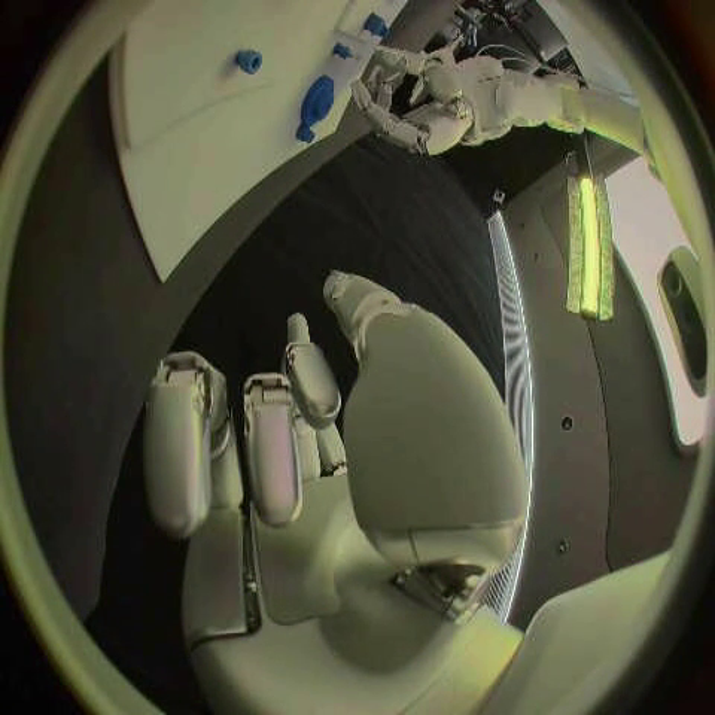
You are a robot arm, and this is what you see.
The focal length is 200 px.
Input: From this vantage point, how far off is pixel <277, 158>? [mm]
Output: 208 millimetres.
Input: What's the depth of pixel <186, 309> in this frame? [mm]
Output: 210 millimetres.
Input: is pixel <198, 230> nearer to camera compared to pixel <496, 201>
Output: Yes.
